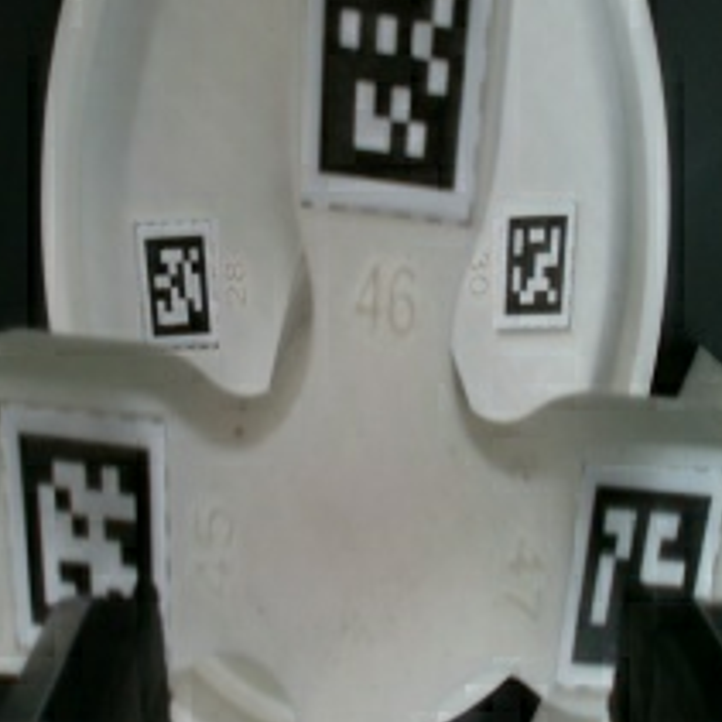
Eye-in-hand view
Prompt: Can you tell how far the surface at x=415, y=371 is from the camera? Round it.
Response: 8 cm

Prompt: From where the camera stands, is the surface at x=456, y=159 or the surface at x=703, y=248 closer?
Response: the surface at x=456, y=159

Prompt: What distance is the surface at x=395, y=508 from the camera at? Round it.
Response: 9 cm

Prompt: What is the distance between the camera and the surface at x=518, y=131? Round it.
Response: 18 cm

